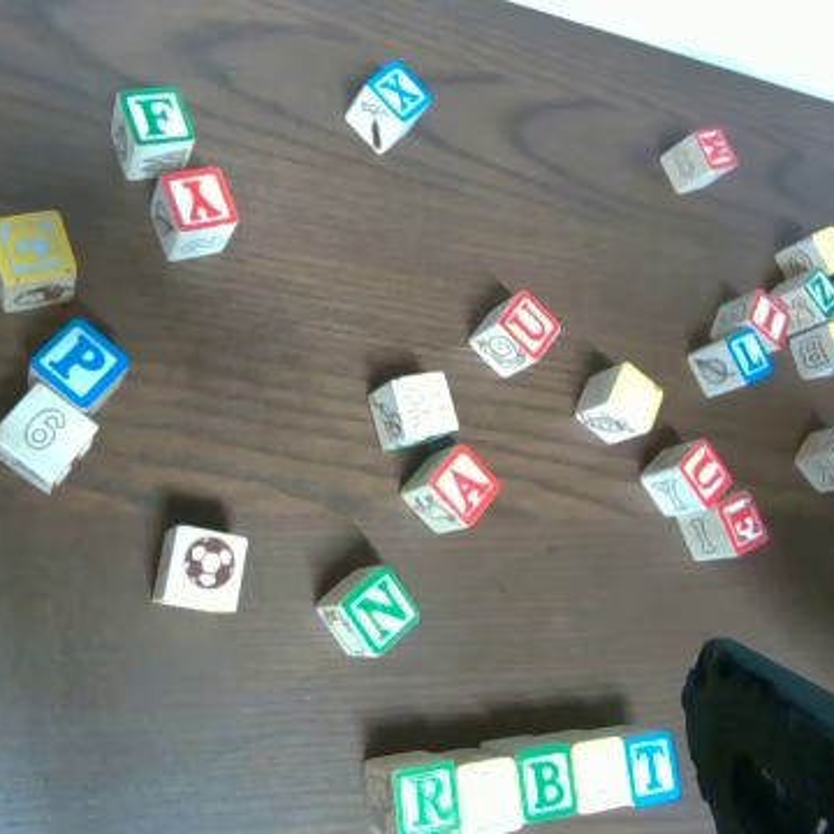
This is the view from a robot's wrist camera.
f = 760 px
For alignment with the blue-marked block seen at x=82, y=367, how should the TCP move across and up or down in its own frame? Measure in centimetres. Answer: Left: 10 centimetres / down: 4 centimetres
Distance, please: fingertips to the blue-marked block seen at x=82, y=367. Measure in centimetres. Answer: 24 centimetres
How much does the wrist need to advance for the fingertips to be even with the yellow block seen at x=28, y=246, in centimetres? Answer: 24 centimetres
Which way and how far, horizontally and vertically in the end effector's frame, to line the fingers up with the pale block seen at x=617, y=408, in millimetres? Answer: Right: 163 millimetres / down: 102 millimetres
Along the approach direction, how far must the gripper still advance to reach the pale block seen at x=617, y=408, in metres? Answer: 0.30 metres
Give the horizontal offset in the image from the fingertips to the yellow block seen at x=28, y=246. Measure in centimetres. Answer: Left: 12 centimetres
